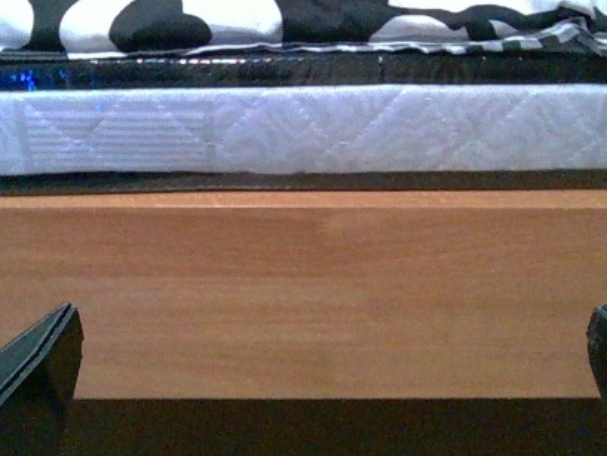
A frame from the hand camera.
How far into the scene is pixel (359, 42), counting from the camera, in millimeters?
About 309 mm from the camera.
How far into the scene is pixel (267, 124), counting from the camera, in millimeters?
About 318 mm from the camera.
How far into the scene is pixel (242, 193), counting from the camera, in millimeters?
About 336 mm from the camera.
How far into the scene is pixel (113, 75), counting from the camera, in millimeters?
About 301 mm from the camera.
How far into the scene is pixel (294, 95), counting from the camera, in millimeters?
About 310 mm from the camera.
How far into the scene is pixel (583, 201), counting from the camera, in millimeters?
About 342 mm from the camera.
